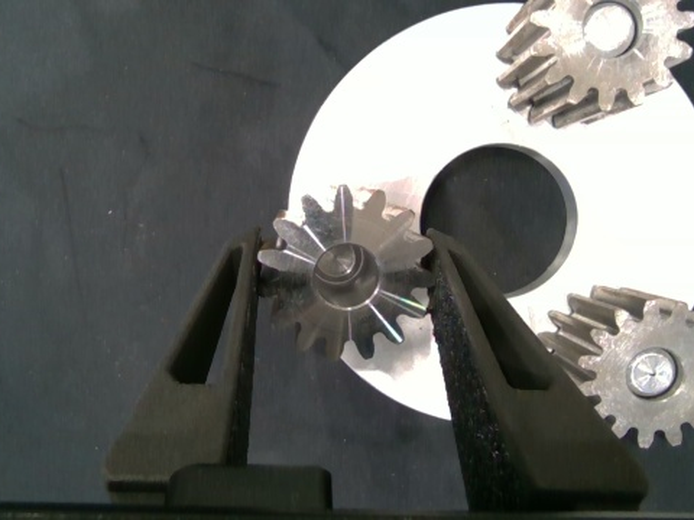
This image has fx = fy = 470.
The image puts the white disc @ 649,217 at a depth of 16 cm.
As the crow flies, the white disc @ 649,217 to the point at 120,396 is 19 cm.
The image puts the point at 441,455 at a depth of 17 cm.
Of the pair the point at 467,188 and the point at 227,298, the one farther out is the point at 467,188.
